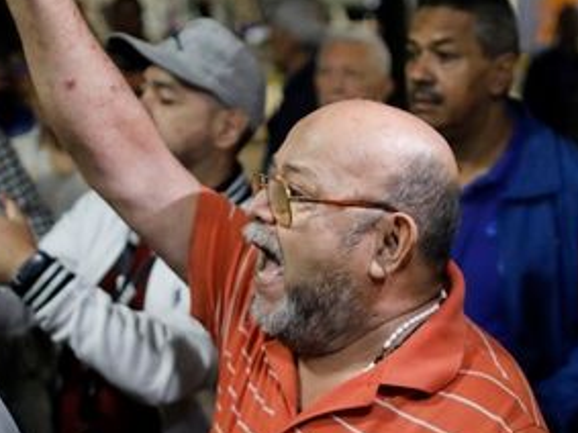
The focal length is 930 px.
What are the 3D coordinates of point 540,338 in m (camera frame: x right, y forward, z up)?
(0.83, 3.03, -0.40)

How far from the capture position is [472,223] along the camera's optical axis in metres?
3.10

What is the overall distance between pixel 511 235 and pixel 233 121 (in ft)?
3.46

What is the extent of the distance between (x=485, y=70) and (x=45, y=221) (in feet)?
6.29

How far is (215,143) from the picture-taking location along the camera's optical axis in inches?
129

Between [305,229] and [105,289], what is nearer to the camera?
[305,229]

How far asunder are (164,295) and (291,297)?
3.13 ft

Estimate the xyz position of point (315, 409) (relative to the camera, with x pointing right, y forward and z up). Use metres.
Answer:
(0.05, 1.86, -0.39)

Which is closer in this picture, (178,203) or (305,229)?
(305,229)

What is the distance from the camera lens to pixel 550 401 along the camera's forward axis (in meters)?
2.74

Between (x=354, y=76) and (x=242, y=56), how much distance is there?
1.71 metres

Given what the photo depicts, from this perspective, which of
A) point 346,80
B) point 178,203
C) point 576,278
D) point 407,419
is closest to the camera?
point 407,419

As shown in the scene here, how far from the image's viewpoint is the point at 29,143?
5.84 metres

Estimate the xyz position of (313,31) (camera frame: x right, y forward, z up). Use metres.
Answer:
(0.22, 7.98, 1.56)

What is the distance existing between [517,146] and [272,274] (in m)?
1.50

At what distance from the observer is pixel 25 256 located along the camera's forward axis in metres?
2.61

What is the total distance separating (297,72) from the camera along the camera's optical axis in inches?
259

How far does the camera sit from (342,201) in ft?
6.48

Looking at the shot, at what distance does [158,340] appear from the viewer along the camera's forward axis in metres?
2.63

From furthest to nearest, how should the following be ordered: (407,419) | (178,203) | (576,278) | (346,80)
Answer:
1. (346,80)
2. (576,278)
3. (178,203)
4. (407,419)

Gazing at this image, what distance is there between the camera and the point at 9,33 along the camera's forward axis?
2.96 metres

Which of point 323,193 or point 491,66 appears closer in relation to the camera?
point 323,193

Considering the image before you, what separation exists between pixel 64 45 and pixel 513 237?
155 cm
